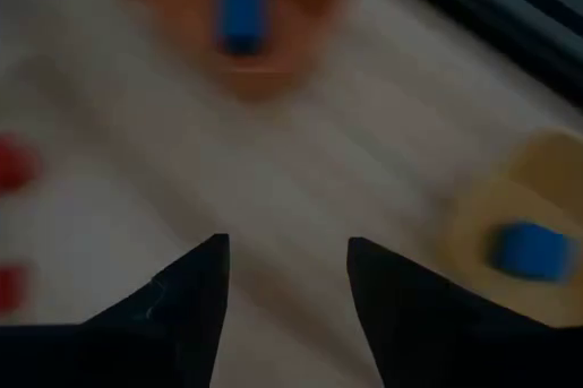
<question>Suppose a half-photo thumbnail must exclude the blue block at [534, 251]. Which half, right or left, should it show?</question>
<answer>Left.</answer>
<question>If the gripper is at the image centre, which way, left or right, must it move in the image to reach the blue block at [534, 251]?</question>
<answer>Right.</answer>
